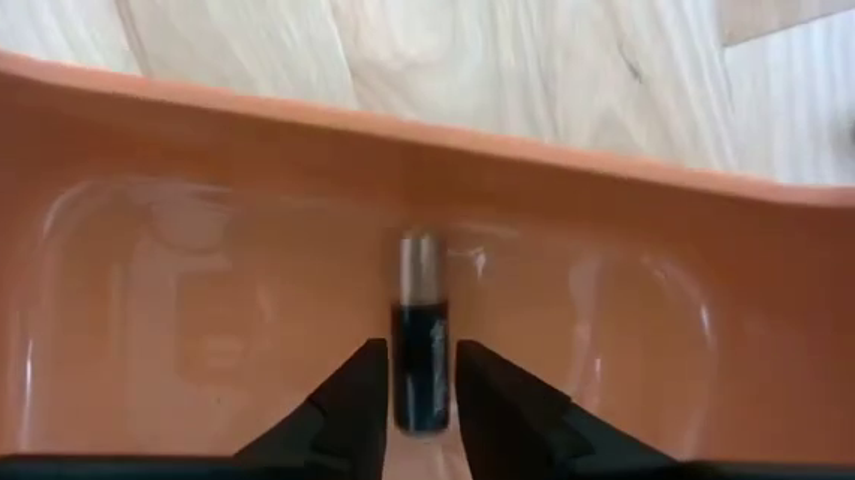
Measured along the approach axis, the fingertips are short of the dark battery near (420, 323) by 1 centimeter.
